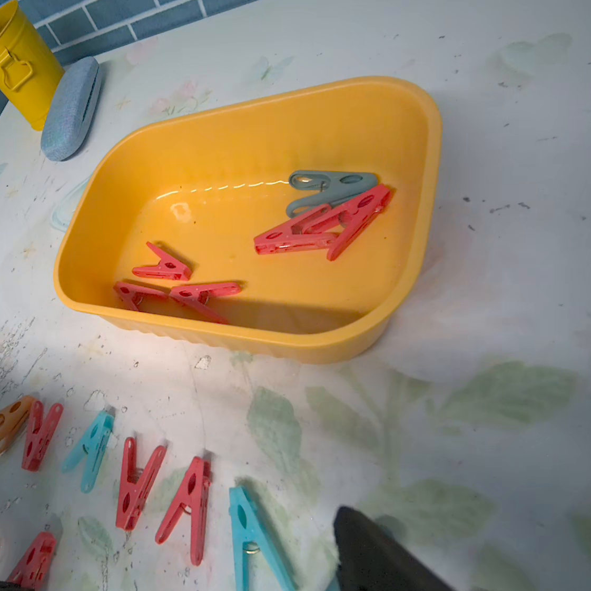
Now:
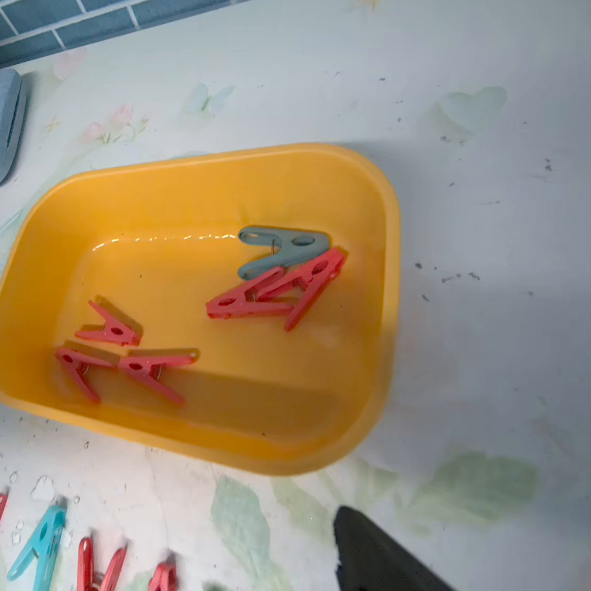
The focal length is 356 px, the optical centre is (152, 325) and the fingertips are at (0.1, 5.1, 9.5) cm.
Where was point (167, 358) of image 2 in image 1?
[215, 287]
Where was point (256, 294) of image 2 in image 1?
[302, 228]
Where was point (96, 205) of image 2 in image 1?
[157, 158]
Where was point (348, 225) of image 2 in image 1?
[397, 162]
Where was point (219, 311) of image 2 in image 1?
[266, 244]
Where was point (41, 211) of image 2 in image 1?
[108, 163]
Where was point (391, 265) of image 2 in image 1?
[427, 181]
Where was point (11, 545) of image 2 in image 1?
[64, 447]
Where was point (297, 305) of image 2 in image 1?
[341, 236]
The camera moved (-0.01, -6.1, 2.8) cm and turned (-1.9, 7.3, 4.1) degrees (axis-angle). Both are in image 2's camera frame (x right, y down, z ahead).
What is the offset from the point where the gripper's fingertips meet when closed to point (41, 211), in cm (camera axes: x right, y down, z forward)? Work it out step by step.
In image 1: (108, 163)
Lens distortion: small, but non-square pixels can throw off triangulation
Depth ≈ 28.0 cm
Right of the camera ≈ -8.8 cm
Down from the camera ≈ -8.4 cm
Offset = (right, down, depth) - fingertips = (-8.8, -8.4, 28.0) - (0.1, 5.1, 9.5) = (-8.9, -13.5, 18.5) cm
Between the fingers? no
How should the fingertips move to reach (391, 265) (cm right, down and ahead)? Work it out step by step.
In image 1: (427, 181)
Lens distortion: small
With the camera's turn undone = (427, 181) rotated by (1.9, -7.3, -4.1) degrees = (354, 163)
Disparity in y = 163 - 265 = -102 px
Pixels from centre = 163 - 325 = -162 px
Depth = (focal length * move down - pixels from centre * move ahead) / disparity = (356 * (-6.1) - (-162) * 2.8) / (-102) = (-2171.6 - (-453.6)) / (-102) = -1718 / (-102) = 16.8 cm
Right of the camera ≈ 11.3 cm
Down from the camera ≈ -2.7 cm
Offset = (right, down, depth) - fingertips = (11.3, -2.7, 16.8) - (0.1, 5.1, 9.5) = (11.2, -7.8, 7.3) cm
Between the fingers? no
